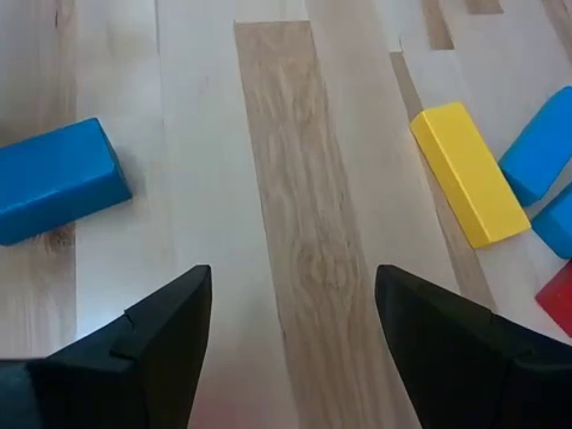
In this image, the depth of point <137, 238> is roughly 17.4 centimetres.
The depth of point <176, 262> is 17.3 centimetres.
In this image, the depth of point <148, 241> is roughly 17.4 centimetres.
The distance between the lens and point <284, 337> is 17.1 centimetres.
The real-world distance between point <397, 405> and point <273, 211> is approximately 10.3 centimetres.
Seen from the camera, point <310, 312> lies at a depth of 17.7 centimetres.
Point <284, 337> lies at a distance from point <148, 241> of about 7.6 centimetres.
